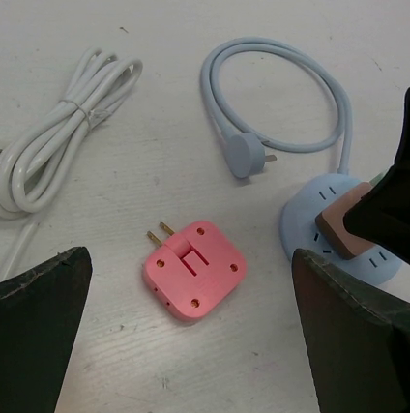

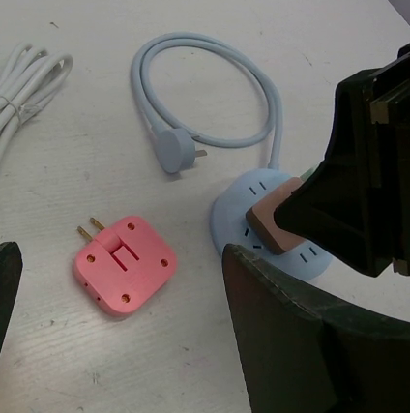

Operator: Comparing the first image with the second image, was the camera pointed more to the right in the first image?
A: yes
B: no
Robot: B
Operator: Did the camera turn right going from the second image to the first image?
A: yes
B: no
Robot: B
